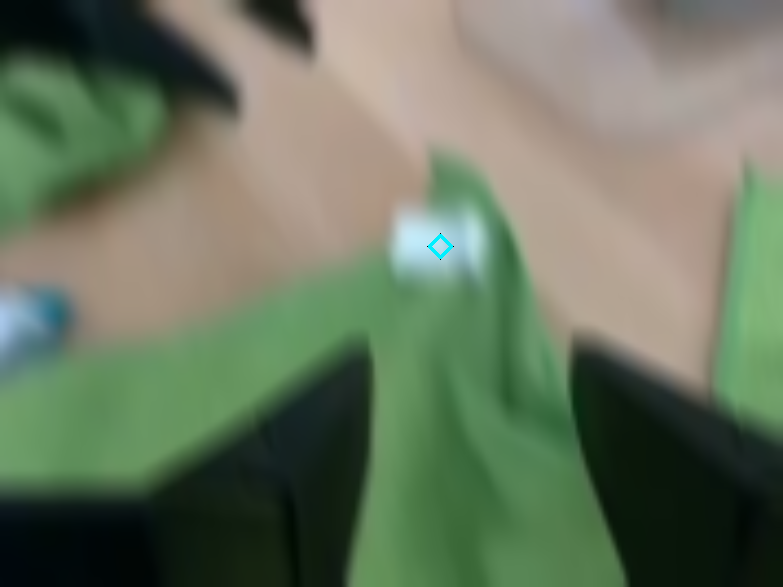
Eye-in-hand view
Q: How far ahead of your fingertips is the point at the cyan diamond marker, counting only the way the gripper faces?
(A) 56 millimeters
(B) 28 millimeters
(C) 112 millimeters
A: C
